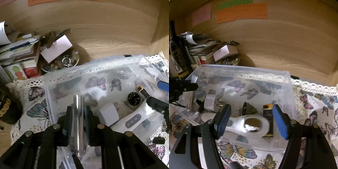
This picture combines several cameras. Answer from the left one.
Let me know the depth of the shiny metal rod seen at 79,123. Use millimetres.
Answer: ~115 mm.
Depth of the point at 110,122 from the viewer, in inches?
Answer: ~5.7 in.
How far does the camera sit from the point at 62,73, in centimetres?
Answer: ~16.2 cm.
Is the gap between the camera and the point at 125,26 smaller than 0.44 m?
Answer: Yes.
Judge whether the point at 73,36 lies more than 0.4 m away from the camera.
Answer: No.
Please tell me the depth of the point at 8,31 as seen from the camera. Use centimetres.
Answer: ~14.5 cm.
